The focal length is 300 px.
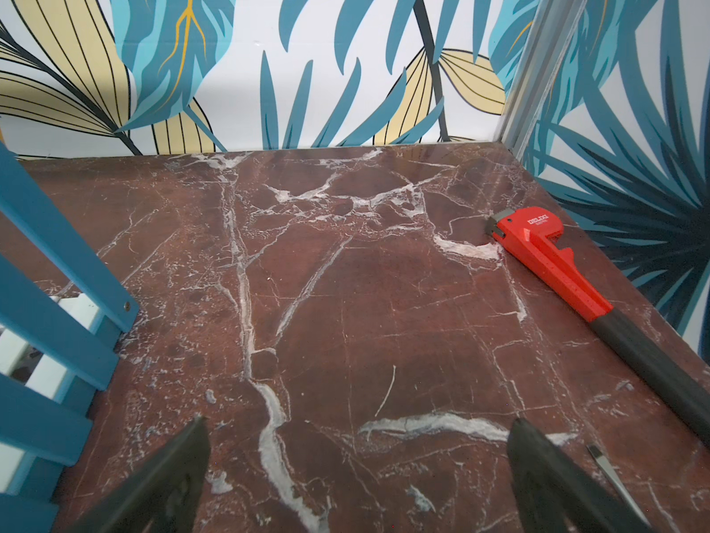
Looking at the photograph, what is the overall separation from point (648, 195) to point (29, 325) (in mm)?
472

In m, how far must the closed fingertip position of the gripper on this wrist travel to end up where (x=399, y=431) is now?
0.098

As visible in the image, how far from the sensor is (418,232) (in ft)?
0.970

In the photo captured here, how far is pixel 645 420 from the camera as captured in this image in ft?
0.616

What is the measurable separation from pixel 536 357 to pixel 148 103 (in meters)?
0.486

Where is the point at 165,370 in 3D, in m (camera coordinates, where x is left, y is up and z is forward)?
(0.126, -0.064, 0.199)

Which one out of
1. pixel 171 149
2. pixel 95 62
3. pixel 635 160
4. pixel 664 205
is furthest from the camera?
pixel 171 149

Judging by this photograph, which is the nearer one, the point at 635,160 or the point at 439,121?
the point at 635,160

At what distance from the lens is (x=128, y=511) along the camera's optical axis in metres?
0.063

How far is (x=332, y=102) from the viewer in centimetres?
40.1

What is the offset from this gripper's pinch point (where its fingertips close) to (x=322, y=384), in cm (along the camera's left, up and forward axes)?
(2.3, -2.3, 10.2)

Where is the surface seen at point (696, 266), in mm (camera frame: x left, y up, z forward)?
(-293, 0, 253)

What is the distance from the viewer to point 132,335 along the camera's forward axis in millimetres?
215

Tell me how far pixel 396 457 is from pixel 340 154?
0.323 m

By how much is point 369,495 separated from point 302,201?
9.85 inches

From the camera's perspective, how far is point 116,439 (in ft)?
0.564

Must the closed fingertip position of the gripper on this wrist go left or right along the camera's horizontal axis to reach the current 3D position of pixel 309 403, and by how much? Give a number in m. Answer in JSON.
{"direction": "left", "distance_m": 0.030}

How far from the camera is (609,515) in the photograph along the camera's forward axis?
6.0cm

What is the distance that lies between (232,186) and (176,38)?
0.166m

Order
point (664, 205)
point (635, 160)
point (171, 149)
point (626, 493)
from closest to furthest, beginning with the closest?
point (626, 493), point (664, 205), point (635, 160), point (171, 149)

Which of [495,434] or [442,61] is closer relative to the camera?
[495,434]

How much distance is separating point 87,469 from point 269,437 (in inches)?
3.73

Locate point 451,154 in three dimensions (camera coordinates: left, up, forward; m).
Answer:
(-0.130, 0.140, 0.398)

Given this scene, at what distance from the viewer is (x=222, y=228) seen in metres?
0.291

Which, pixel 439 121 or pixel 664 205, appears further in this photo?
pixel 439 121

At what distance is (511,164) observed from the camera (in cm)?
38.5

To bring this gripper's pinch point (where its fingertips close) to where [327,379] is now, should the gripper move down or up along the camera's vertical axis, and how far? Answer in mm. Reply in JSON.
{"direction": "down", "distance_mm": 20}
